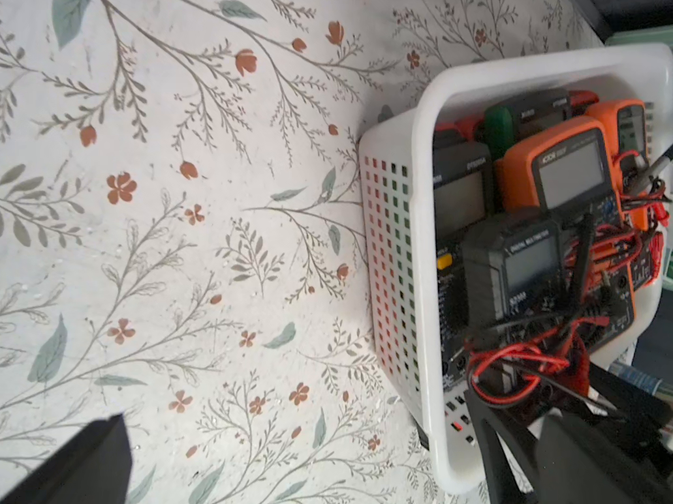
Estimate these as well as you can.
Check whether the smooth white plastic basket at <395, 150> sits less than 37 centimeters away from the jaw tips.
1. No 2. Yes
2
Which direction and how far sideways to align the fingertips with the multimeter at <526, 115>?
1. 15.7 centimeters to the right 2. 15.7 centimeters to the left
1
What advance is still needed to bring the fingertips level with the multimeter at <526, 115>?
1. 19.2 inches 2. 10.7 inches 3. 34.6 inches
2
